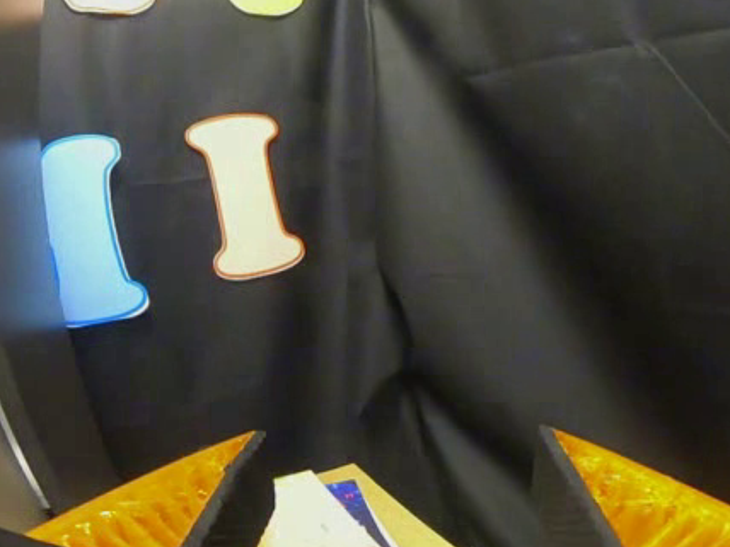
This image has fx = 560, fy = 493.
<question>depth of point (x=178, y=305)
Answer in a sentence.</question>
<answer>Point (x=178, y=305) is at a depth of 32.9 inches.</answer>
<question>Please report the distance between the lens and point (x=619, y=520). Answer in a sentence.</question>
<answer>The camera depth at point (x=619, y=520) is 3.7 inches.</answer>
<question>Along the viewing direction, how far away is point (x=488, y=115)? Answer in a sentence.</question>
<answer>The picture puts point (x=488, y=115) at a depth of 30.5 inches.</answer>
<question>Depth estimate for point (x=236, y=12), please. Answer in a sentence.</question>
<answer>The camera depth at point (x=236, y=12) is 35.3 inches.</answer>
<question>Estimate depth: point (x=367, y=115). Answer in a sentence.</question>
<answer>Along the camera's viewing axis, point (x=367, y=115) is 40.4 inches out.</answer>
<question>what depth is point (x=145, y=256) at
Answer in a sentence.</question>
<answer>In camera coordinates, point (x=145, y=256) has a depth of 31.7 inches.</answer>
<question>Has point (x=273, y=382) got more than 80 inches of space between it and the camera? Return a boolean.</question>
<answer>False</answer>
